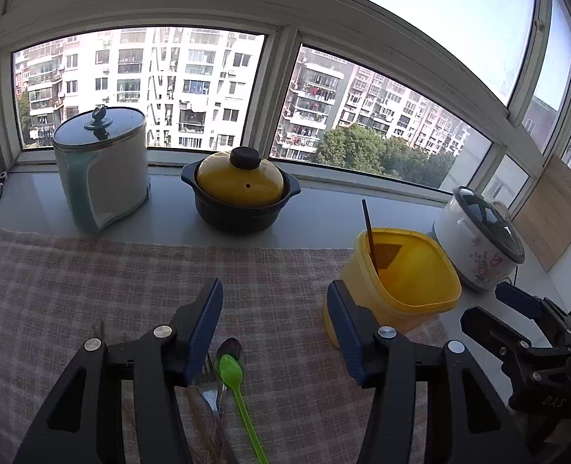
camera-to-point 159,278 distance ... 30.5 cm
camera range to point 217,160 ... 37.5 cm
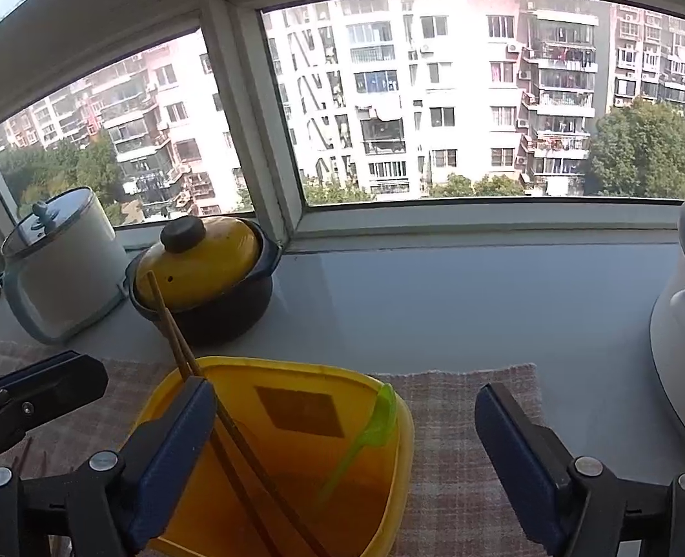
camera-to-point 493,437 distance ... 9.8 cm
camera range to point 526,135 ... 44.2 cm
